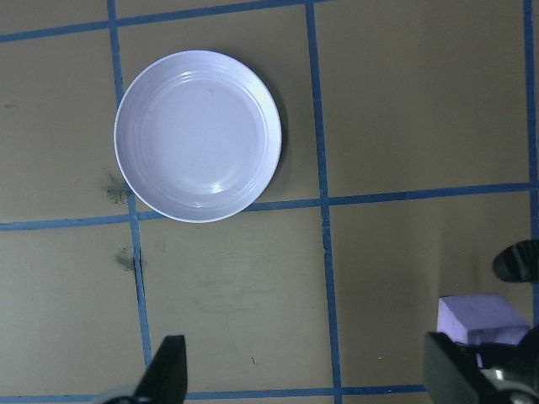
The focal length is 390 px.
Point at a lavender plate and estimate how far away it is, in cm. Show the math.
Pixel: (199, 134)
Edges: (197, 50), (197, 222)
Apparent size = 222 - 50 = 172 px
Physical size ≈ 19.9 cm
Depth = focal length * physical size / apparent size = 390 * 19.9 / 172 = 45.1 cm
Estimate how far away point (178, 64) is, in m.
0.456
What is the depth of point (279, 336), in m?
0.488
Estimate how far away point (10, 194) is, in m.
0.506
